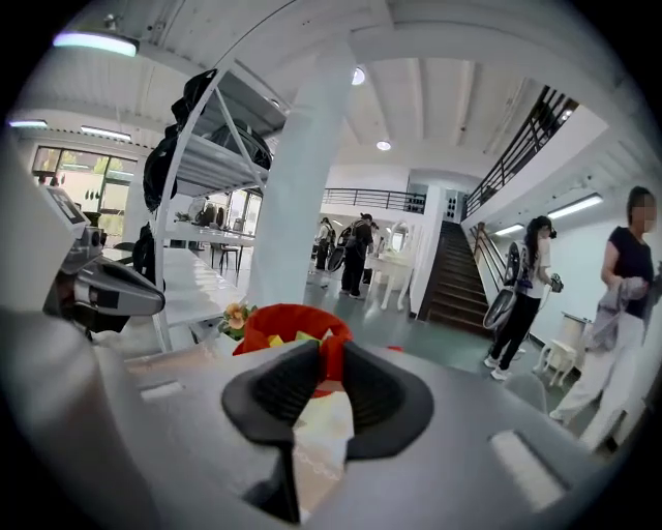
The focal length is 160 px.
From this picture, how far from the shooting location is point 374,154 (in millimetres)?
5151

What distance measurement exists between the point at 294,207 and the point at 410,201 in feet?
19.36

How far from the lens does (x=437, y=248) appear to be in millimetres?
2047

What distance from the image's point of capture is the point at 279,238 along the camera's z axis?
2.276ft

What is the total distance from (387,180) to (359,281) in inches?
187.28

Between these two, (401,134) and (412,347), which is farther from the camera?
(401,134)

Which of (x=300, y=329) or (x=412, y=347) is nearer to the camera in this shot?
(x=300, y=329)

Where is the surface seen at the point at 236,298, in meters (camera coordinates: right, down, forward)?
(-0.655, 0.232, 0.947)

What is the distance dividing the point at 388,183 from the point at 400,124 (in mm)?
2168

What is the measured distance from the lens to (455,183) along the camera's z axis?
14.559 ft

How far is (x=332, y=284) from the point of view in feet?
10.30

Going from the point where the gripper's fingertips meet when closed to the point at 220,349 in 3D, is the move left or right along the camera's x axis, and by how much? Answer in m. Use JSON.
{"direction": "left", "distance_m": 0.294}

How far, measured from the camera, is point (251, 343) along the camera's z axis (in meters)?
0.18

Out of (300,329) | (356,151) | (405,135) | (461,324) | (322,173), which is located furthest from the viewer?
(356,151)

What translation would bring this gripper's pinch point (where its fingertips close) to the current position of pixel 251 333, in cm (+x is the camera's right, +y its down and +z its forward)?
(-11.1, 4.8, 9.4)

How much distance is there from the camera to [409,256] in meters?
2.62

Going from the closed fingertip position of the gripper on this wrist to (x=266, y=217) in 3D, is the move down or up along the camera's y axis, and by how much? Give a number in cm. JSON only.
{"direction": "up", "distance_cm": 28.3}

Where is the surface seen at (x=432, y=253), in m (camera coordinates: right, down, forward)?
(1.475, -0.167, 2.076)

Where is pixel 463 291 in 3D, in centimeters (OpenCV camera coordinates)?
(252.0, 52.0, 246.8)

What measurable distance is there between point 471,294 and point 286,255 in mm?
3370

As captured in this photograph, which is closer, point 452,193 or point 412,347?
point 412,347

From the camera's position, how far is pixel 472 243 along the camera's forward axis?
3.55 meters

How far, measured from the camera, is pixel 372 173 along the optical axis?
5.60m

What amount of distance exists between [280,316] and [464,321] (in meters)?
2.94

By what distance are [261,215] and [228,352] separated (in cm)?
63.4

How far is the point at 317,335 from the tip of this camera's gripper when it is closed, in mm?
228

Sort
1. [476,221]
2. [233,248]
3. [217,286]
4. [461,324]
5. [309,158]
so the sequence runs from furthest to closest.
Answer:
[476,221] → [233,248] → [461,324] → [217,286] → [309,158]
